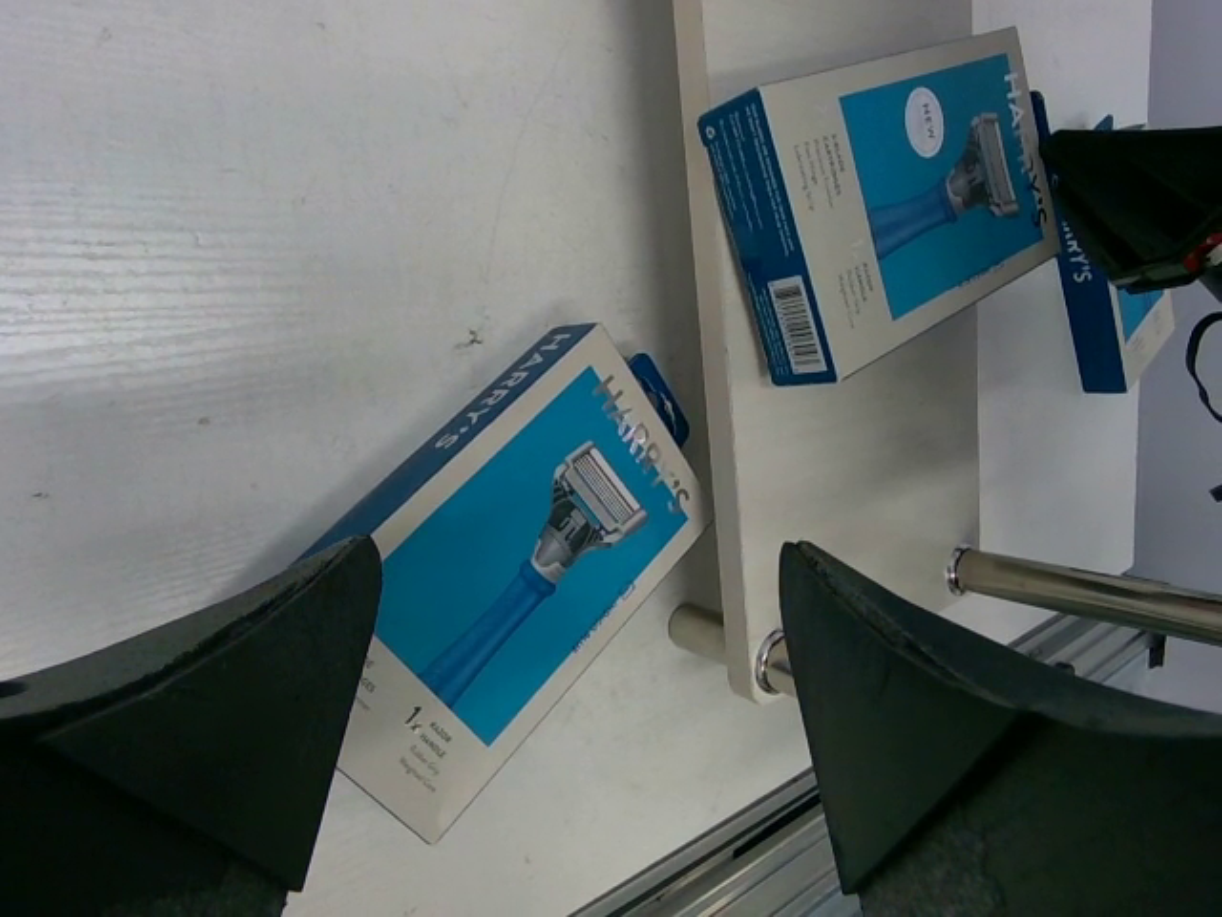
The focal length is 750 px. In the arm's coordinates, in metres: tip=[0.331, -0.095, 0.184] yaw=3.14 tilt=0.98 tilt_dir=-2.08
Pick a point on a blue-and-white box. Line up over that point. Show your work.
Blue-and-white box: pixel (531, 524)
Spot straight below the gripper: (340, 484)
Offset right in the picture ~ 0.065 m
Offset up in the picture ~ -0.017 m
Picture right, in the arm's axes = (cos(yaw), sin(yaw)) = (cos(3.14), sin(3.14)) = (-1.000, 0.002)
Picture up, in the arm's axes = (-sin(yaw), cos(yaw)) = (-0.002, -1.000)
Move = offset right * picture right + offset up * picture up = 0.065 * (-1.000, 0.002) + (-0.017) * (-0.002, -1.000) = (-0.065, 0.017) m
Target = tip + move = (0.331, -0.095) + (-0.065, 0.017) = (0.266, -0.078) m
Distance to move = sqrt((-0.065)**2 + 0.017**2) = 0.067 m
Lined up already (within 0.02 m)? 0.067 >= 0.02, so no
